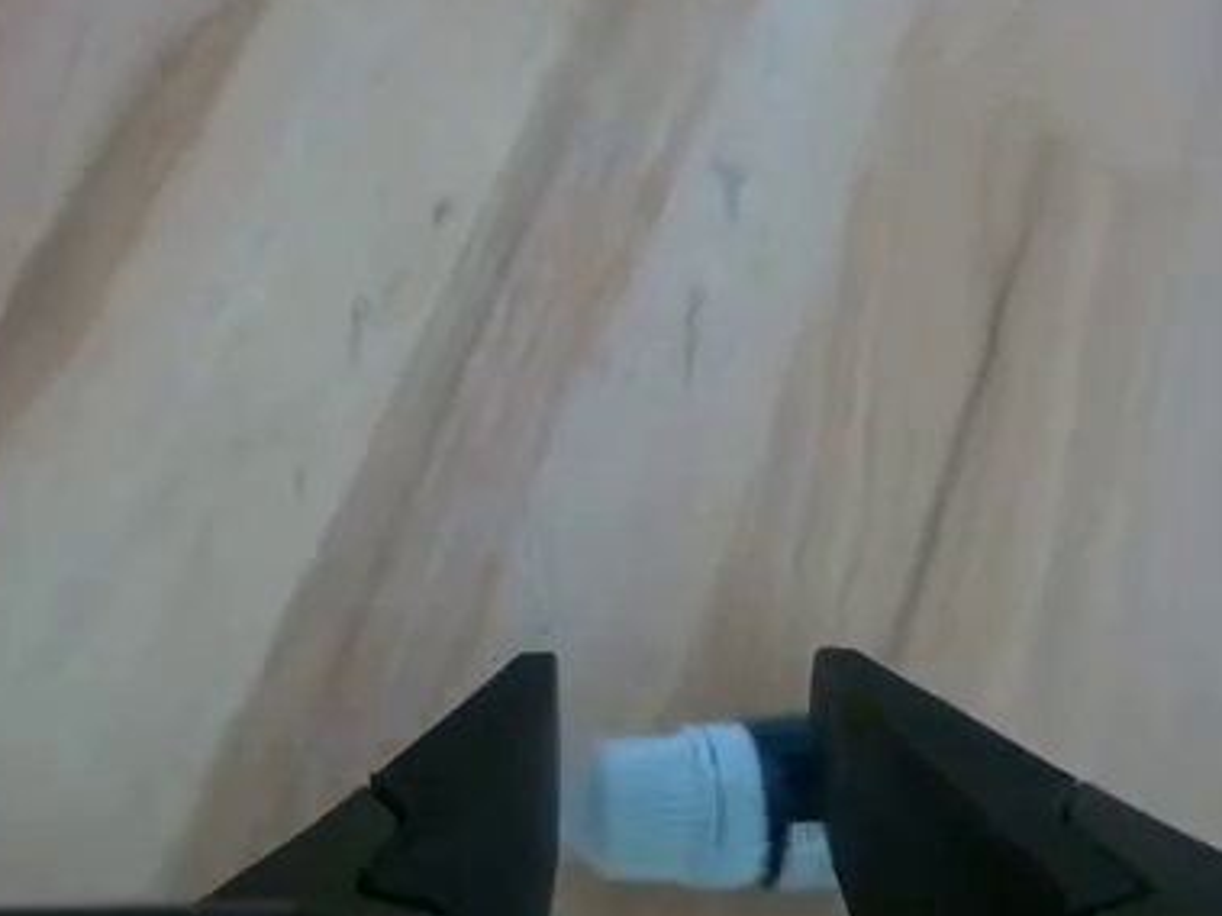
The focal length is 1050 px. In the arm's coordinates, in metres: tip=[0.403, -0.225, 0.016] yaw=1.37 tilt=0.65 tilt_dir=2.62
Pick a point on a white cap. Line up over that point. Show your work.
White cap: at (672, 807)
Spot straight below the gripper: (631, 699)
Error right in the image ≈ -0.001 m
Error up in the image ≈ -0.012 m
Image right, in the arm's axes = (cos(yaw), sin(yaw)) = (cos(1.37), sin(1.37)) = (0.199, 0.980)
Image up, in the arm's axes = (-sin(yaw), cos(yaw)) = (-0.980, 0.199)
Move = error right · image right + error up · image up = -0.001 · (0.199, 0.980) + (-0.012) · (-0.980, 0.199) = (0.012, -0.003) m
Goal = tip + move = (0.403, -0.225) + (0.012, -0.003) = (0.415, -0.228) m
Length of the move = √(0.012² + (-0.003)²) = 0.012 m
Lined up already (within 0.02 m)? 0.012 < 0.02, so yes
